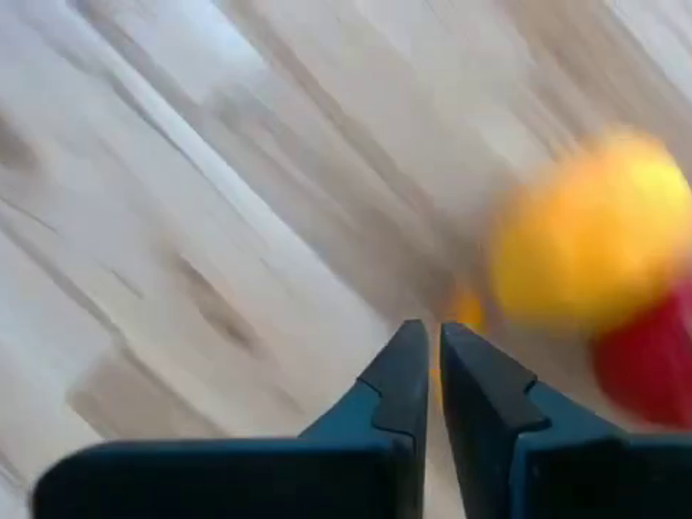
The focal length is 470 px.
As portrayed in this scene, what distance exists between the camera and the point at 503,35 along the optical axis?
0.20 meters

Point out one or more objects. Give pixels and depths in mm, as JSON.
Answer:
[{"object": "red tomato", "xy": [691, 362], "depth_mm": 138}, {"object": "lemon", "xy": [597, 245], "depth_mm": 148}]

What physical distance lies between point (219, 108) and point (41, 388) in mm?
154

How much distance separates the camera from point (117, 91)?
21.8cm

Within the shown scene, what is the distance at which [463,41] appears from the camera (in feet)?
0.65

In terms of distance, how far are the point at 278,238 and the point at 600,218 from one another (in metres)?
0.13

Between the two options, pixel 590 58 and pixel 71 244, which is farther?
pixel 71 244

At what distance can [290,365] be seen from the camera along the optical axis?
0.710 ft

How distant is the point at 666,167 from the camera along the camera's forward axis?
6.09 inches

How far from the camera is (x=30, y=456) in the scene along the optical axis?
234 millimetres

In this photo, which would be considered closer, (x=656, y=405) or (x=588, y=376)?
(x=656, y=405)

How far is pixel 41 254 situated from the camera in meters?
0.23

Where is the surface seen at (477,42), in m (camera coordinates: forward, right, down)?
(0.198, 0.057, -0.094)

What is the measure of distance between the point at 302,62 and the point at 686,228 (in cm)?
16.6

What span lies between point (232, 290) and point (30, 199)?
10.1 cm

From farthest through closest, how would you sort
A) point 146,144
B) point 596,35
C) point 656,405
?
point 146,144 > point 596,35 > point 656,405

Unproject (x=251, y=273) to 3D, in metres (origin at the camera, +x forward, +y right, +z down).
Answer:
(0.216, -0.042, 0.006)

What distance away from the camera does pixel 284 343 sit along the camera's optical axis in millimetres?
216
